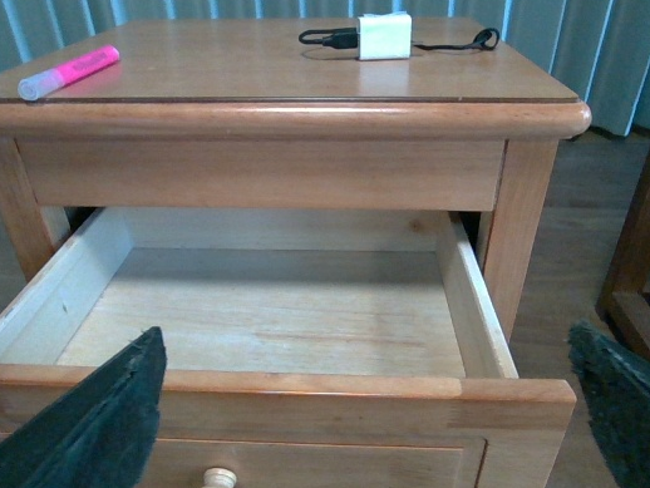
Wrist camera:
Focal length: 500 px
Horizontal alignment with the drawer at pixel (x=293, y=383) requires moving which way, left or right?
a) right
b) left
b
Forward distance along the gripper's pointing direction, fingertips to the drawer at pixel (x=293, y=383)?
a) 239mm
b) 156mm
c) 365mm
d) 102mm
d
